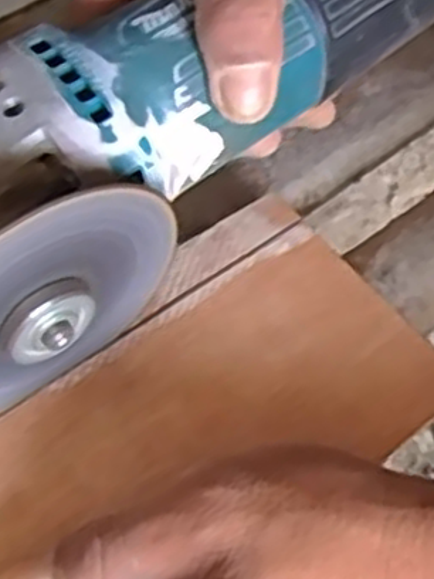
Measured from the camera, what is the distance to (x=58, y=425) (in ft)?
0.94

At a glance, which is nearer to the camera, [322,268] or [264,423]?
[264,423]

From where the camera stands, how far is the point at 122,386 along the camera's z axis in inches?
11.62

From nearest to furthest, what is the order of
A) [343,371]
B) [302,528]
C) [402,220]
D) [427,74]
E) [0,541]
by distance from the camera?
[302,528]
[0,541]
[343,371]
[402,220]
[427,74]

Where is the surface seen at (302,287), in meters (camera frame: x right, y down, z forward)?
(0.030, -0.001, 0.320)

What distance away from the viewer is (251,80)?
262mm

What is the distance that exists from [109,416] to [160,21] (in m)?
0.13

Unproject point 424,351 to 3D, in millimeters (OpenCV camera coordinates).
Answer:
(69, 20, 309)

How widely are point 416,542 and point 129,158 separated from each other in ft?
0.42

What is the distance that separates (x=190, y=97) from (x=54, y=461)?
12.0cm

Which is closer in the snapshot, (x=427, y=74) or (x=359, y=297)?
(x=359, y=297)

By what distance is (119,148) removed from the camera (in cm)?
25.0

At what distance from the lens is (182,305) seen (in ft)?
1.02

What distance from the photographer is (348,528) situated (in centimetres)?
24.1

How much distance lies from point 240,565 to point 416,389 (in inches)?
3.82

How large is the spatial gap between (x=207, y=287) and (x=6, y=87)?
10.4cm

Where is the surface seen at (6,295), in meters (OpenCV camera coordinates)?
(-0.057, 0.002, 0.238)

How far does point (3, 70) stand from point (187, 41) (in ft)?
0.19

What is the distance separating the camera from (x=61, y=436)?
286 millimetres

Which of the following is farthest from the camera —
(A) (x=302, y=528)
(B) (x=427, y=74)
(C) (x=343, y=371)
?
(B) (x=427, y=74)

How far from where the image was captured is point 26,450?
0.28 metres

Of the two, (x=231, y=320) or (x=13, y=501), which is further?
(x=231, y=320)

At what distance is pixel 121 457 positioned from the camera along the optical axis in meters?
0.28
